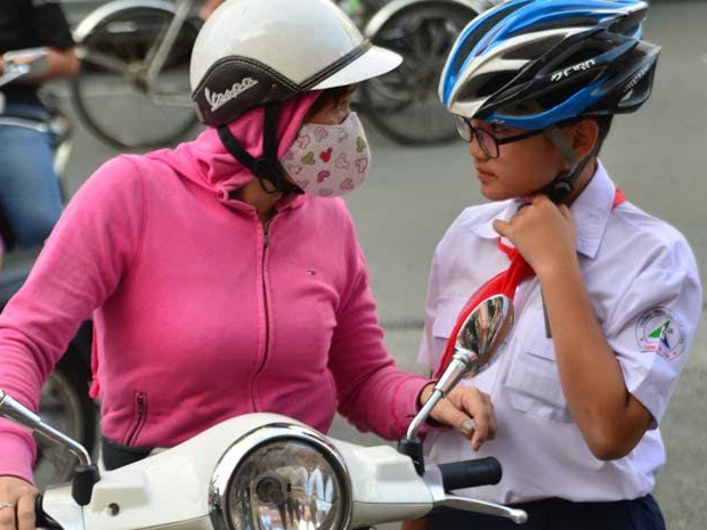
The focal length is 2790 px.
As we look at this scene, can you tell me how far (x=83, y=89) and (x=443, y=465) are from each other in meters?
13.8

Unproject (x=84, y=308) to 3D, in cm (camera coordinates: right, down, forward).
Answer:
(-42, 7, 434)

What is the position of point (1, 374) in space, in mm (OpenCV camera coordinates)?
(-529, 165, 4186)

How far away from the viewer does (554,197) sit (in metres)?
4.50

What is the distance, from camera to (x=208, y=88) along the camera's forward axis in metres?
4.46

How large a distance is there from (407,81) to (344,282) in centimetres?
1171

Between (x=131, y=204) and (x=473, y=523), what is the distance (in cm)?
83

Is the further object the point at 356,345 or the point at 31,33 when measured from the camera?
the point at 31,33

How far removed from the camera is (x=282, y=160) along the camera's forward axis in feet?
14.7

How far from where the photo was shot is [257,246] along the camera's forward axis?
177 inches

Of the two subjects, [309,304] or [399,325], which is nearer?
[309,304]

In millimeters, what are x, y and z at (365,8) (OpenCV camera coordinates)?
(72, -1553, 16894)

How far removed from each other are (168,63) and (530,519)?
12.3m

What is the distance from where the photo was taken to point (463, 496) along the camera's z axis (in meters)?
4.23

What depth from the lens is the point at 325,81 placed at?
4.36m

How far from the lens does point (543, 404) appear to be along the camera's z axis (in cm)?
446

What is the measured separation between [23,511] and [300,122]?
3.35 ft

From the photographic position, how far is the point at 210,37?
14.5 ft

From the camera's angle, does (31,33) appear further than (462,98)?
Yes

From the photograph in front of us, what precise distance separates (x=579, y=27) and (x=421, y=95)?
12.2 m

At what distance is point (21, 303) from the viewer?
14.3 ft
